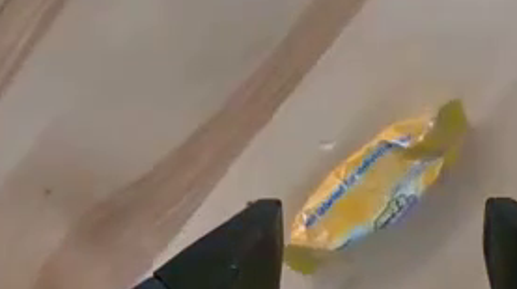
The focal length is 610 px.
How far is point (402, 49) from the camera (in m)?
0.157
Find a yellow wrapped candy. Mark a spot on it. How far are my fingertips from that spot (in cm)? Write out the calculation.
Where the fingertips would meet: at (392, 228), depth: about 11.0 cm
Yellow wrapped candy: at (374, 181), depth: about 14.7 cm
Forward = object depth - fingertip depth = 14.7 - 11.0 = 3.7 cm
Right of the fingertips: about -0.1 cm
Down from the fingertips: about -0.5 cm
Straight-line distance = sqrt(forward^2 + right^2 + down^2) = sqrt(3.7^2 + (-0.1)^2 + (-0.5)^2) = 3.7 cm
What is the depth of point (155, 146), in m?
0.158
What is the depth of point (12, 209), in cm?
15.9
